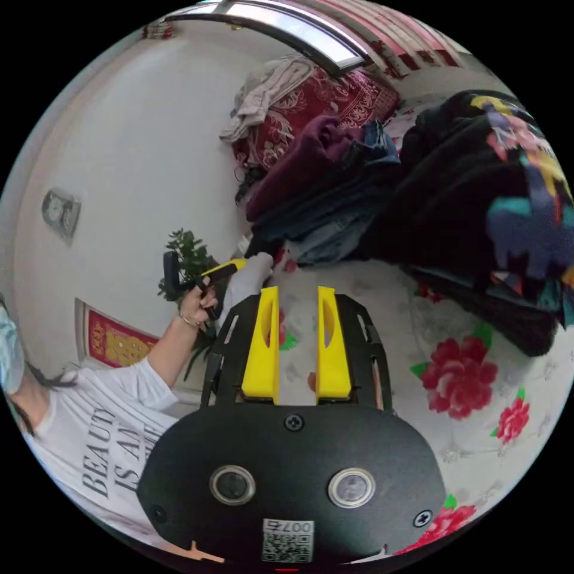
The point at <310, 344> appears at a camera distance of 0.457 m.
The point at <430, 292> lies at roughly 0.277 m from the camera.
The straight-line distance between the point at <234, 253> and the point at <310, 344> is 1.052 m.
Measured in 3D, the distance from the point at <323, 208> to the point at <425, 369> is 0.383 m.
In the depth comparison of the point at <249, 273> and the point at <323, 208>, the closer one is the point at <323, 208>.
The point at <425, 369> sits 0.227 m from the camera.
